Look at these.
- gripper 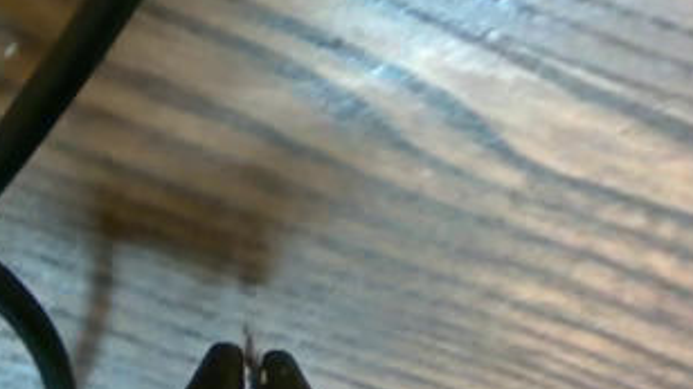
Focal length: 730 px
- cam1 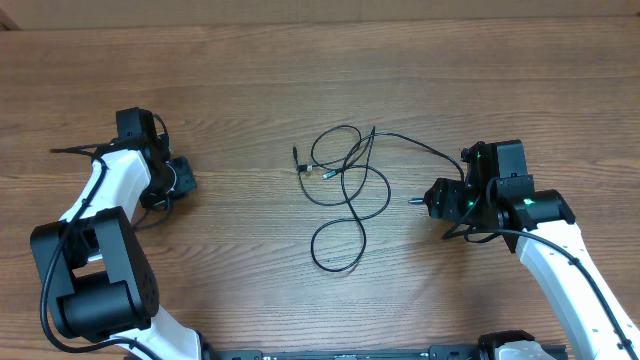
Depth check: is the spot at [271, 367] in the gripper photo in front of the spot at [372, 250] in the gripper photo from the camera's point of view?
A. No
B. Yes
B. Yes
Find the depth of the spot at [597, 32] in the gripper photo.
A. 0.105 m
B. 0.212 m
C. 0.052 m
A. 0.105 m
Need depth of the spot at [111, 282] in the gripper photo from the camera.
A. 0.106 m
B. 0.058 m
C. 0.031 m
A. 0.106 m
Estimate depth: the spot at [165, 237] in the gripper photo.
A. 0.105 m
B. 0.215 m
A. 0.105 m
